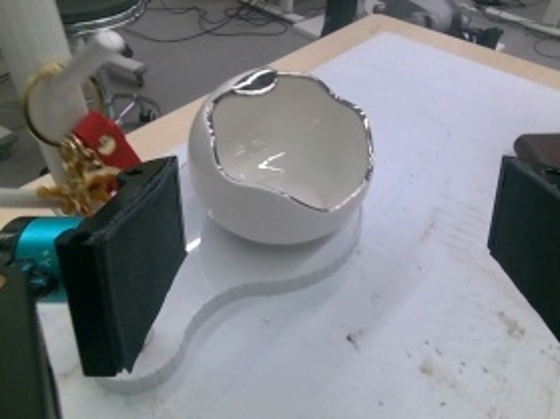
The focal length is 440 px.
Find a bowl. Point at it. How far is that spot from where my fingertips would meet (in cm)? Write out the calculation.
Where the fingertips would meet: at (336, 207), depth ~ 11.4 cm
Bowl: at (286, 165), depth ~ 36.1 cm
Ahead = object depth - fingertip depth = 36.1 - 11.4 = 24.7 cm
Right of the fingertips ~ -2.1 cm
Down from the fingertips ~ -1.8 cm
Distance = sqrt(ahead**2 + right**2 + down**2) = sqrt(24.7**2 + (-2.1)**2 + (-1.8)**2) = 24.9 cm
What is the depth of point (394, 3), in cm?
205.0
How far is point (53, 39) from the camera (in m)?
0.143
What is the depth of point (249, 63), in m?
1.921
